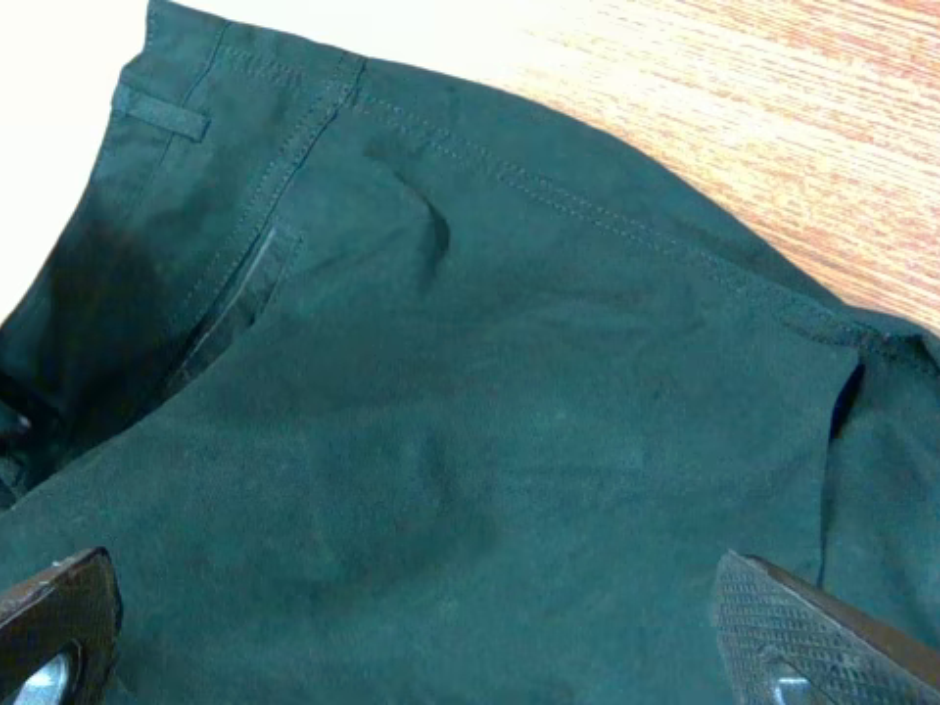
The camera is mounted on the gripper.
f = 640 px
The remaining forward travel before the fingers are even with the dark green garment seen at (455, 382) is 152 millimeters.
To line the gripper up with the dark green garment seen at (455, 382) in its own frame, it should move 10 millimeters to the right and 45 millimeters down.
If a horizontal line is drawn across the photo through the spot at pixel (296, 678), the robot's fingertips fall above it.
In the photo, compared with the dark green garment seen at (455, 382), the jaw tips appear lower.
